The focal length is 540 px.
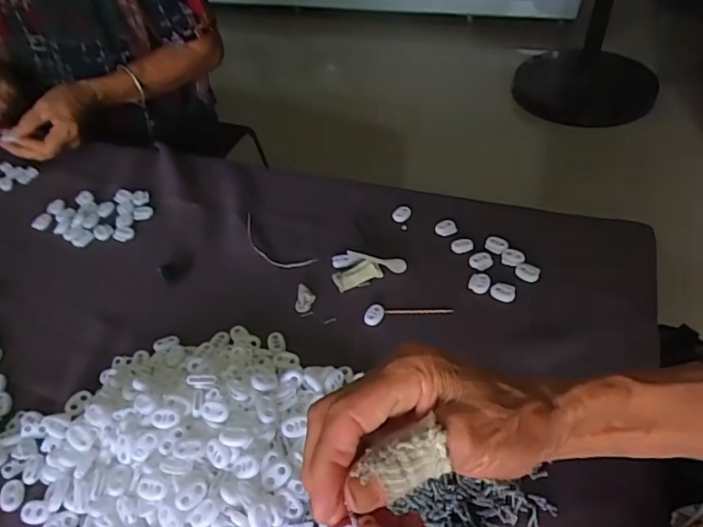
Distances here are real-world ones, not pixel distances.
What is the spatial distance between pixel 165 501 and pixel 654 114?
5.372 feet

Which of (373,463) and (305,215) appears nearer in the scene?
(373,463)

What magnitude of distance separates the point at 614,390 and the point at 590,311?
0.804ft

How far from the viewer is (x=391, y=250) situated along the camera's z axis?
1.829ft

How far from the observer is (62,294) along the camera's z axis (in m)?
0.538

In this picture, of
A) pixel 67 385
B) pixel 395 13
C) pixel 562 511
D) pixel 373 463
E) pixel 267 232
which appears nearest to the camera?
pixel 373 463

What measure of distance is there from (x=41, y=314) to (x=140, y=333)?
0.104 metres

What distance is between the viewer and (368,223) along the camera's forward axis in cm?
58.6

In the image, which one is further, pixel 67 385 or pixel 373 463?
pixel 67 385

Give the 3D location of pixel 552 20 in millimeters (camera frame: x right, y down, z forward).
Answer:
(730, -882, 1964)

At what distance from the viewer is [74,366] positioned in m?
0.478

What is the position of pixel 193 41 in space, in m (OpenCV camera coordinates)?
(-0.216, -0.305, 0.743)

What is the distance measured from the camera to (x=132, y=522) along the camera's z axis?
36.5cm

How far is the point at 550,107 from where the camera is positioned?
5.093 ft

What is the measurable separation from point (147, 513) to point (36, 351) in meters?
0.215

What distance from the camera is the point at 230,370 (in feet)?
1.406

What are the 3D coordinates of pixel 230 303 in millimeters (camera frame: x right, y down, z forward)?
(-117, 39, 523)

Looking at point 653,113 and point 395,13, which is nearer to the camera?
point 653,113

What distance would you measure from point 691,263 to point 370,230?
54.12 inches

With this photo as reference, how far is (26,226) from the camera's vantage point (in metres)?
0.619

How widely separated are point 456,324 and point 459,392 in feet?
0.859

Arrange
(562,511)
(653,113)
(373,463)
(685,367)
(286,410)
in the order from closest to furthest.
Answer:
(373,463) < (685,367) < (562,511) < (286,410) < (653,113)

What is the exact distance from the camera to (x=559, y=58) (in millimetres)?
1690
